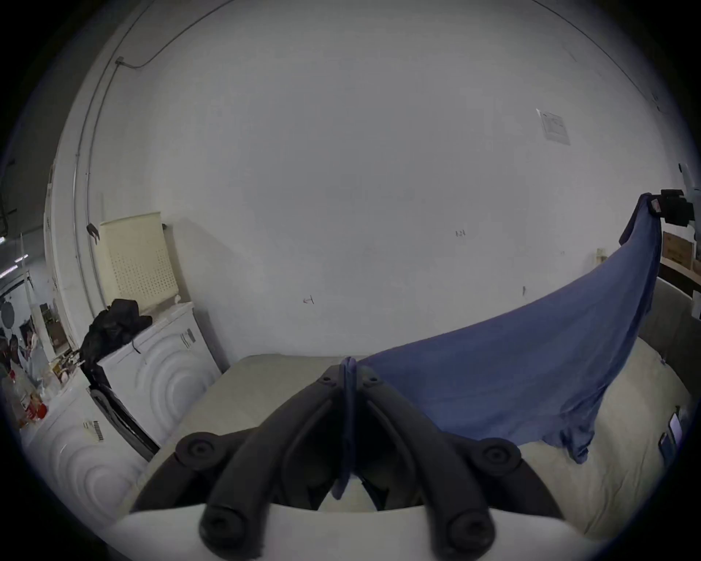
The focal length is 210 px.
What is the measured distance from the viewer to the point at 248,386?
2.256 feet

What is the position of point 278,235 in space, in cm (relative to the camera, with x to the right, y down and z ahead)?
(-29.0, -18.1, 78.2)

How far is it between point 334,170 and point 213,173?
0.58 m

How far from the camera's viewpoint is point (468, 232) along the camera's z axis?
2.278ft

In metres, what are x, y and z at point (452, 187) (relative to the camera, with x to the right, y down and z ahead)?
(0.372, -0.346, 0.654)

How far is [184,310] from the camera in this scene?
0.76 meters

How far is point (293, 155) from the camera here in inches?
26.65

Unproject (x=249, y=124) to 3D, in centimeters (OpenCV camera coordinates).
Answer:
(-43.0, -66.3, 64.4)

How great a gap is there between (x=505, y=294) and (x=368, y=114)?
3.014ft

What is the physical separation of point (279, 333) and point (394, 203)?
29.42 inches

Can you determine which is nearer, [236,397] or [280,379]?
[236,397]

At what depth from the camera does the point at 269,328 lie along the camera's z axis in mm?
916

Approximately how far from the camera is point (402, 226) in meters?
0.72

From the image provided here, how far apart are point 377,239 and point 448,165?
394 mm

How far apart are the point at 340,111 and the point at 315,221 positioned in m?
0.45

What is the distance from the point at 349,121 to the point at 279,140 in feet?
0.92

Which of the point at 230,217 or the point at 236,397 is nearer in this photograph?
the point at 236,397

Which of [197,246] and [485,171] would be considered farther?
[197,246]

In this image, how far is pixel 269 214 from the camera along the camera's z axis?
0.76 m

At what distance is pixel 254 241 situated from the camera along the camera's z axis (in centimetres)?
80.1

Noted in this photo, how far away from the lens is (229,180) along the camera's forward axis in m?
0.73
